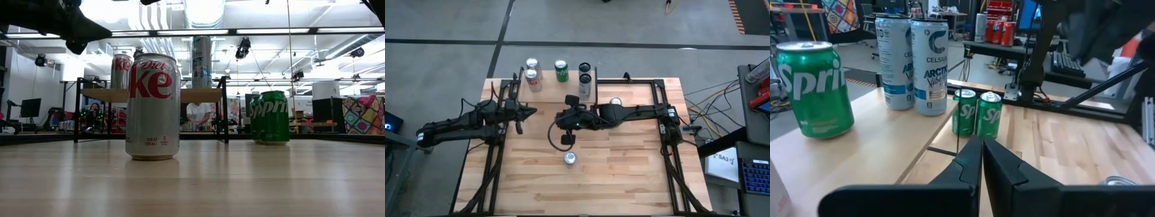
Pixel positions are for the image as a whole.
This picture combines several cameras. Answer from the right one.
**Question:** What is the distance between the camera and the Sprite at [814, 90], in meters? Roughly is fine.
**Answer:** 0.23 m

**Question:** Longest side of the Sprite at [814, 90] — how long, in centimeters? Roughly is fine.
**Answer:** 12 cm

